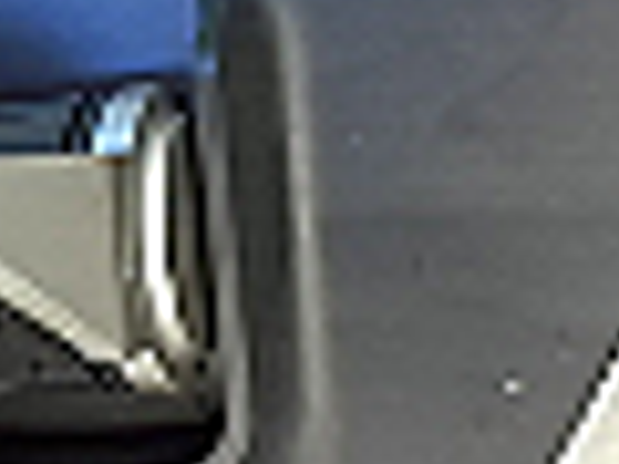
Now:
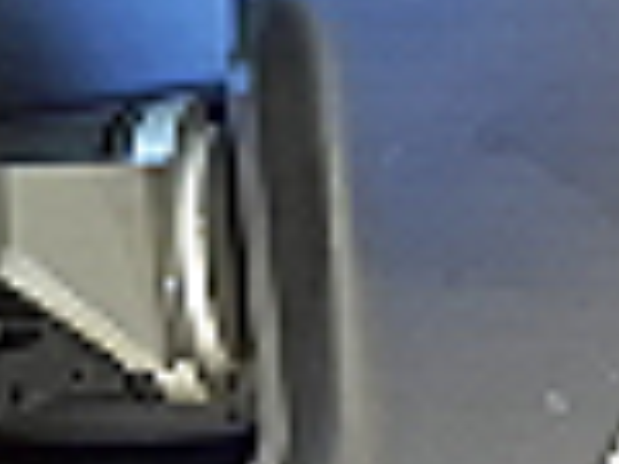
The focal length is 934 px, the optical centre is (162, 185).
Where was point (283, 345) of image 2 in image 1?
[249, 333]
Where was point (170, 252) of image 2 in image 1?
[129, 241]
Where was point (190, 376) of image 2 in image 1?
[153, 364]
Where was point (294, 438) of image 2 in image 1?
[256, 426]
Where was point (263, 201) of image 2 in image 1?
[221, 195]
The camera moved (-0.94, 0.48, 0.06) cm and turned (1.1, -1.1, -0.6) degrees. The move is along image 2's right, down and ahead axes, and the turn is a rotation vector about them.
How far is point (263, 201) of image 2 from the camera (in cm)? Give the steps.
Same point in image 1: (221, 195)
Lens distortion: small
With the camera's turn undone = (221, 195) rotated by (-1.1, 1.1, 0.6) degrees = (239, 214)
Parallax in x = 239 − 263 = -24 px
Pixels from centre = 239 − 162 = 77 px
Depth = (focal length × move right − pixels from centre × move ahead) ÷ parallax = (934 × (-0.94) − 77 × 0.06) ÷ (-24) = (-877.96 − 4.62) ÷ (-24) = -882.58 ÷ (-24) = 36.8 cm
